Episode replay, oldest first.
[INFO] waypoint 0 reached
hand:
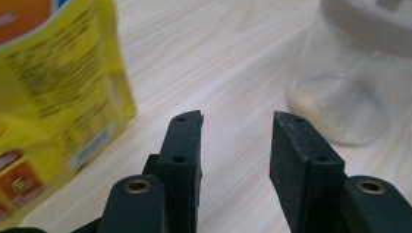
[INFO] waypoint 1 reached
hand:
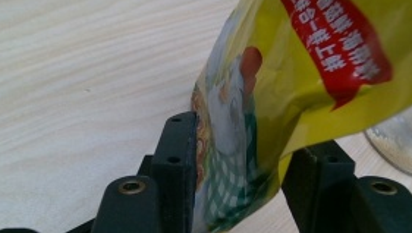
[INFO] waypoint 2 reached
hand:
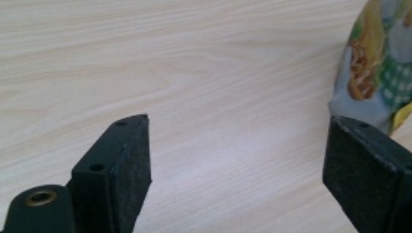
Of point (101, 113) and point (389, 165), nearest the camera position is point (389, 165).
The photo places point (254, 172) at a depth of 17.2 cm.
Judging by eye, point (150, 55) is 22.4 cm from the camera.
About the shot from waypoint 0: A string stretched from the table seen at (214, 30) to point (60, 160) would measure 18.6 cm.
